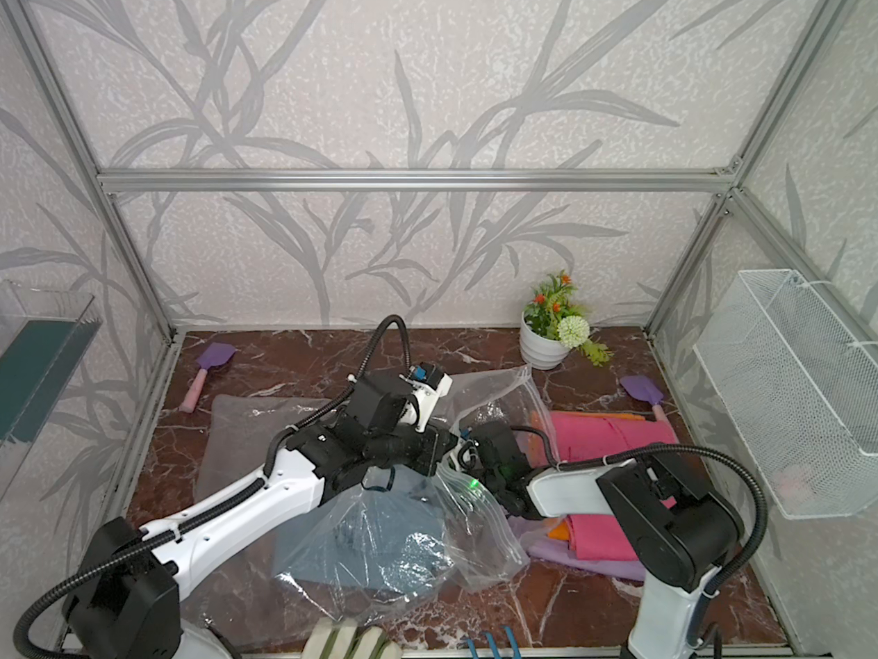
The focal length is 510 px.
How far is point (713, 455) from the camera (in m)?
0.511
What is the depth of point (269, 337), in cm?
122.6
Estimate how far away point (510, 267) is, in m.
1.153
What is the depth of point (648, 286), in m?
1.189
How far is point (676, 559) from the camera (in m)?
0.493
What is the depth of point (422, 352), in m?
1.190
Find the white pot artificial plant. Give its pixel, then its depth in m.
(553, 322), 1.030 m
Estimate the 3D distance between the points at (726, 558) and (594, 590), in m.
0.361
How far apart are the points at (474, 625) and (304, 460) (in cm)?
46.3
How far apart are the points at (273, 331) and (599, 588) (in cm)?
87.4
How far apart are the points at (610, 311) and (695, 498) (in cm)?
80.7
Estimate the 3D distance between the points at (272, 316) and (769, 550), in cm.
111.7
